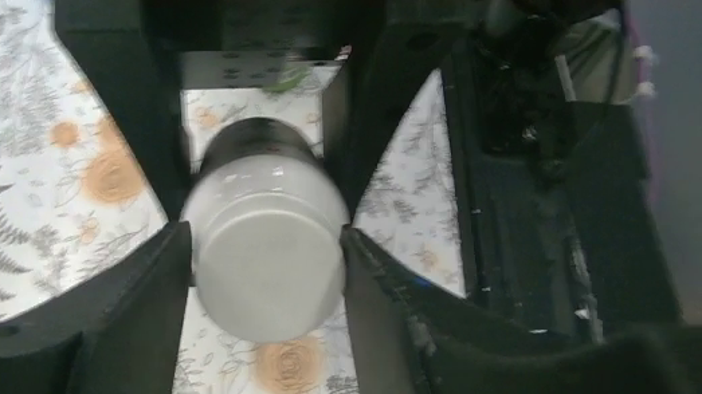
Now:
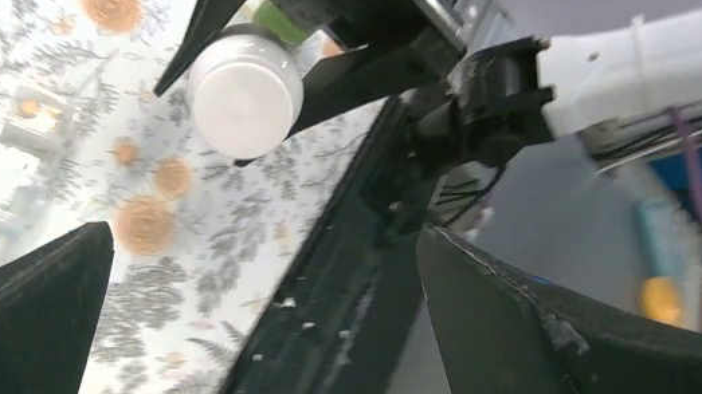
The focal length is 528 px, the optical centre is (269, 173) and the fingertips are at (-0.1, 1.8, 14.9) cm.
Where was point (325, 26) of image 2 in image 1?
[293, 61]
